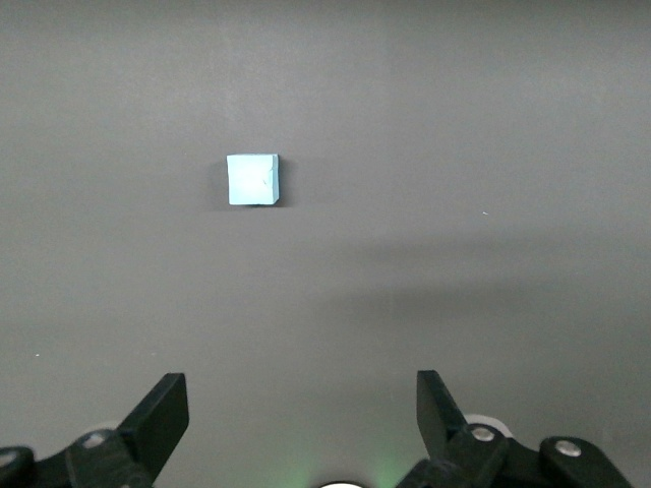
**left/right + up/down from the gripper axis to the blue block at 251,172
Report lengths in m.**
To center the blue block at 251,172 on the tool axis, the gripper moves 0.09 metres left and 0.13 metres up.

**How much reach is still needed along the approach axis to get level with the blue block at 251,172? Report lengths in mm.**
The fingertips would draw even with the blue block at 251,172 after a forward move of 353 millimetres.

